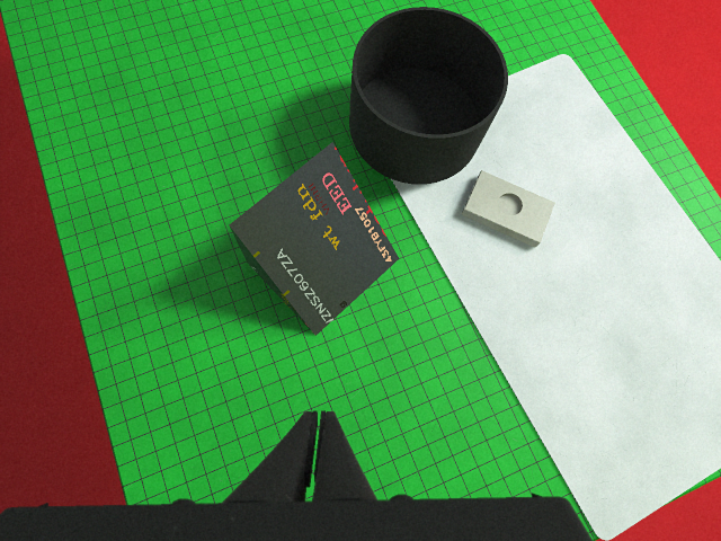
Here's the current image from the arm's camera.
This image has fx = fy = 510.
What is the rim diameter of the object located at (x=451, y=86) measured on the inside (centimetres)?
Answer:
11 cm
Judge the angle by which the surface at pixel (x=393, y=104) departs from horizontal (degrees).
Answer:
0°
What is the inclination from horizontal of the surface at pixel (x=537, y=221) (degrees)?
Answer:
0°
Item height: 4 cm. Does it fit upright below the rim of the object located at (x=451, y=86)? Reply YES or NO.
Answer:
YES
